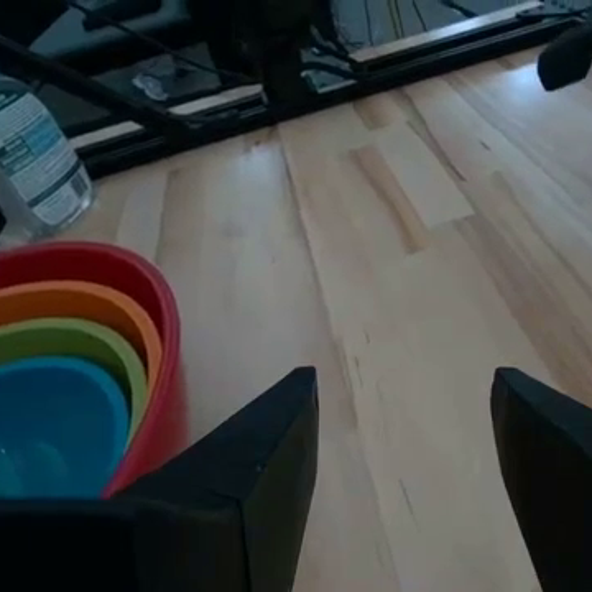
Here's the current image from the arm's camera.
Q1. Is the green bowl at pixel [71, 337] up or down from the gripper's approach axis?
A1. down

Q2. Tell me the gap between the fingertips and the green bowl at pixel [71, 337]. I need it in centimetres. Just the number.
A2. 22.8

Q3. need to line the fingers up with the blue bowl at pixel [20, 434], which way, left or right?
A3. left

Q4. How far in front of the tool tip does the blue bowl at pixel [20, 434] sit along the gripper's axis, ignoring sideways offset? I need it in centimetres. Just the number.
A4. 13.8

